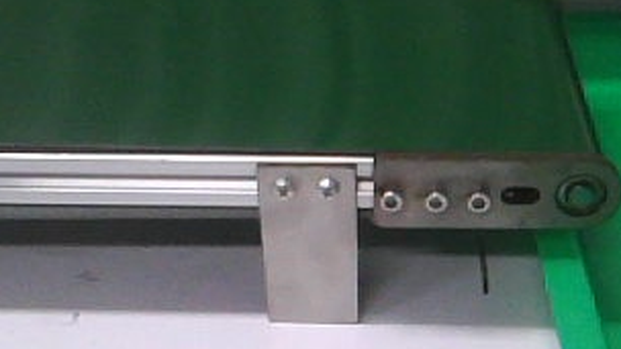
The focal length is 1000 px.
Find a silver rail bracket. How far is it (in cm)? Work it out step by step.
Location: (307, 201)
Edge pixels: (265, 244), (357, 242)
Span in pixels = √((357 - 265)² + (244 - 242)²) = 92 px
Actual span ≈ 3.2 cm
Distance from the camera = focal length × actual span / span in pixels = 1000 × 3.2 / 92 = 34.8 cm
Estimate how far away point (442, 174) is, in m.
0.326
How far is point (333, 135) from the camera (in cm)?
34.1
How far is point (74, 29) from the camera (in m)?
0.412
